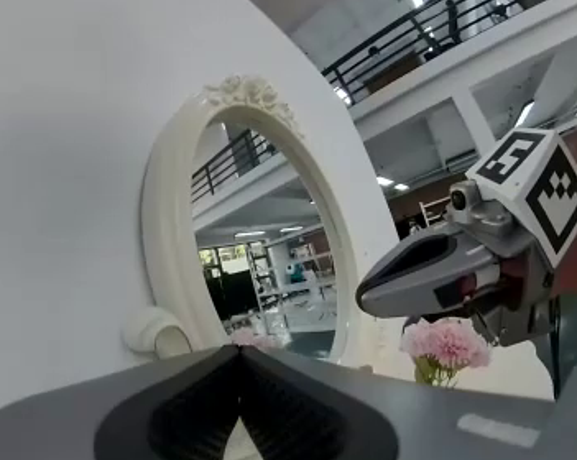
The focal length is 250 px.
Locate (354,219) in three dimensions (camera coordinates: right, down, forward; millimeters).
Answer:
(194, -31, 737)

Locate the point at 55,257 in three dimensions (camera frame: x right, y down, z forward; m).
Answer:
(-0.239, 0.029, 0.186)

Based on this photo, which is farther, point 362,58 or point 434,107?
point 362,58

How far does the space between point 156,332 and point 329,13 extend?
524.8 centimetres

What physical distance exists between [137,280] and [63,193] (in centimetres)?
13.7

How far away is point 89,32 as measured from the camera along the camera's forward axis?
0.879 ft

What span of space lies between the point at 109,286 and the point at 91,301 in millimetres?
26

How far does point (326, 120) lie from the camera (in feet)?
3.135

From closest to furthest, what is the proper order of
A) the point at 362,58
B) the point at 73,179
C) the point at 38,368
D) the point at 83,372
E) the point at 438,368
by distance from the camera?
the point at 38,368 → the point at 83,372 → the point at 73,179 → the point at 438,368 → the point at 362,58

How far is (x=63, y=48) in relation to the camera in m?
0.227

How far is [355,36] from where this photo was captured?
3.901 metres

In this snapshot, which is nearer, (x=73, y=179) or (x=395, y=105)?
(x=73, y=179)

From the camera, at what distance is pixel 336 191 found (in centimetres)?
68.5

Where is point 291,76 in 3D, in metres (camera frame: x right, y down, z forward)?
(0.032, -0.594, 0.883)

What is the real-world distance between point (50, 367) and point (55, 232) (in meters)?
0.143

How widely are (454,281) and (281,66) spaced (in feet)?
3.130

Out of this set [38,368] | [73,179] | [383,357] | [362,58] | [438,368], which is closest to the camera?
[38,368]

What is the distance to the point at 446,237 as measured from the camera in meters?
0.206

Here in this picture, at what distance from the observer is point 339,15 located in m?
3.628

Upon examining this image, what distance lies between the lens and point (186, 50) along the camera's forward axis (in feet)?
1.477

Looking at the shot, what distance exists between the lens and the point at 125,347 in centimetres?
22.0

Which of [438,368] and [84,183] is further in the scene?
[438,368]

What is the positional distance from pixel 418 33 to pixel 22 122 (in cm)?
432.3
